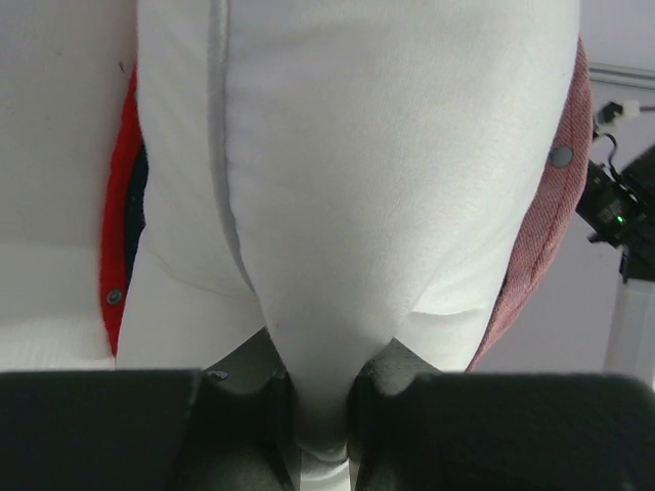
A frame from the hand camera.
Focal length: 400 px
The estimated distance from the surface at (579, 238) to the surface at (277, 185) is 953 mm.
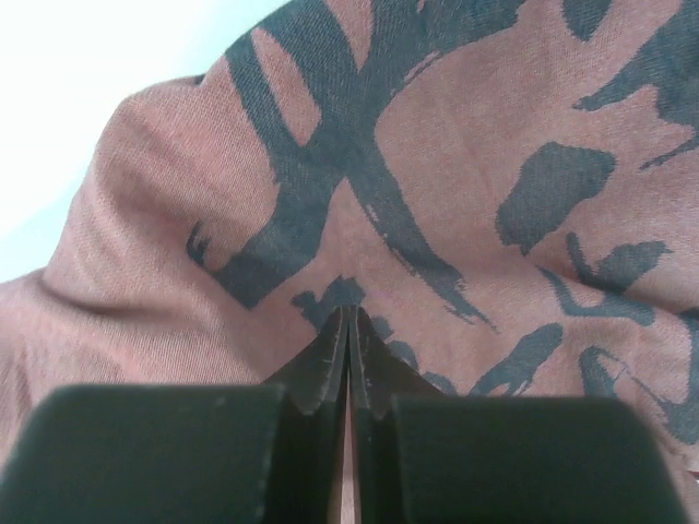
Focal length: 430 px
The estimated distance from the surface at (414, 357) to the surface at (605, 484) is 252 mm.
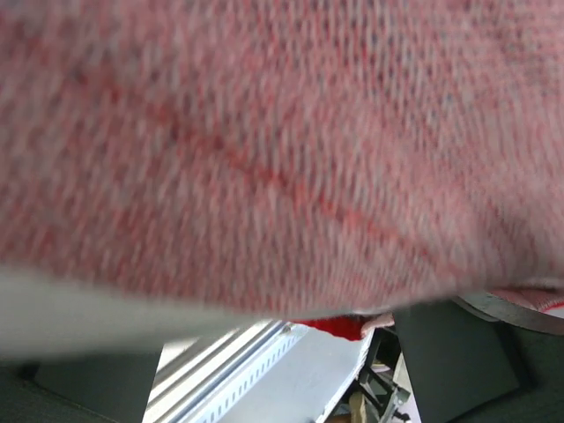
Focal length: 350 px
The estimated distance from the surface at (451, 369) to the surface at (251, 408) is 439 mm.
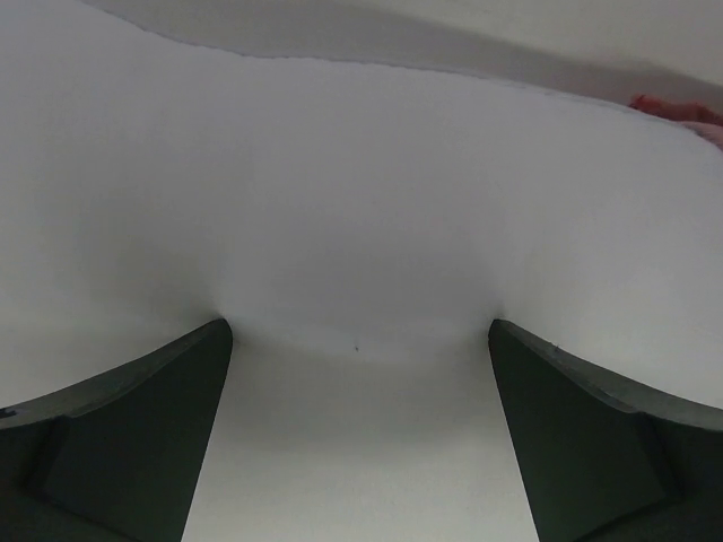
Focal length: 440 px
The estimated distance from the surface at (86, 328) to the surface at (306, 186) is 86 mm.
